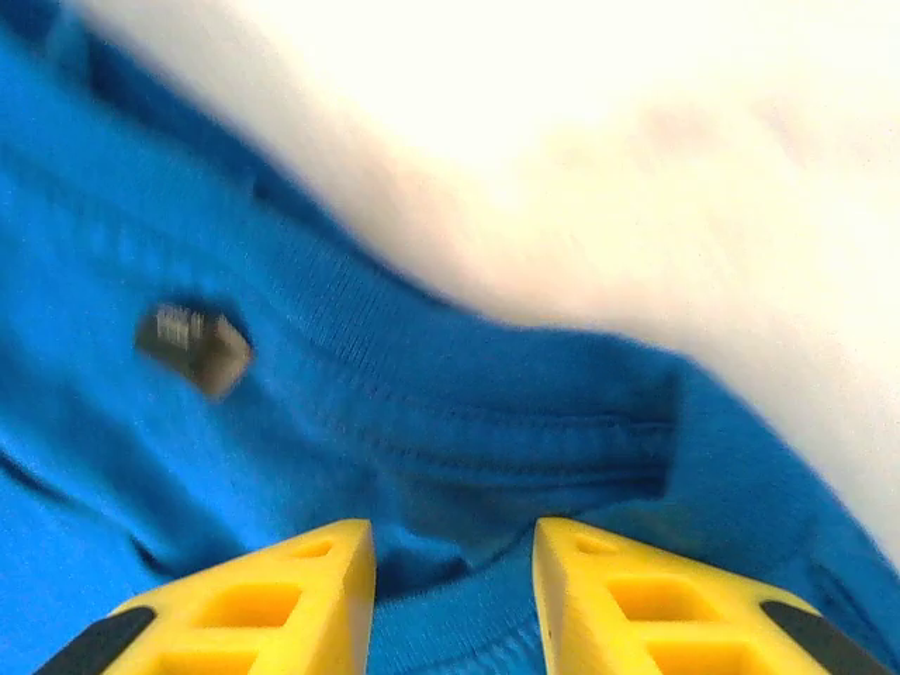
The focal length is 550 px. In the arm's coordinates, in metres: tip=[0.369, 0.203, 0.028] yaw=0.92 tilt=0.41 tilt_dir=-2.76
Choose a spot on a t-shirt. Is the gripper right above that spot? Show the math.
T-shirt: pixel (422, 408)
Spot straight below the gripper: (454, 544)
Error right in the image ≈ -0.006 m
Error up in the image ≈ 0.023 m
Image right, in the arm's axes = (cos(yaw), sin(yaw)) = (cos(0.92), sin(0.92)) = (0.606, 0.796)
Image up, in the arm's axes = (-sin(yaw), cos(yaw)) = (-0.796, 0.606)
Move = error right · image right + error up · image up = -0.006 · (0.606, 0.796) + 0.023 · (-0.796, 0.606) = (-0.022, 0.009) m
New position = tip + move = (0.369, 0.203) + (-0.022, 0.009) = (0.347, 0.212) m
Length of the move = √((-0.022)² + 0.009²) = 0.024 m
Lined up (within 0.02 m)? 0.024 ≥ 0.02, so no
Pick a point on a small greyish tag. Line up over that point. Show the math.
Small greyish tag: pixel (193, 349)
Spot straight below the gripper: (454, 544)
Error right in the image ≈ -0.052 m
Error up in the image ≈ 0.029 m
Image right, in the arm's axes = (cos(yaw), sin(yaw)) = (cos(0.92), sin(0.92)) = (0.606, 0.796)
Image up, in the arm's axes = (-sin(yaw), cos(yaw)) = (-0.796, 0.606)
Move = error right · image right + error up · image up = -0.052 · (0.606, 0.796) + 0.029 · (-0.796, 0.606) = (-0.055, -0.024) m
New position = tip + move = (0.369, 0.203) + (-0.055, -0.024) = (0.314, 0.179) m
Length of the move = √((-0.055)² + (-0.024)²) = 0.060 m
Lined up to begin with (within 0.02 m)? 0.060 ≥ 0.02, so no
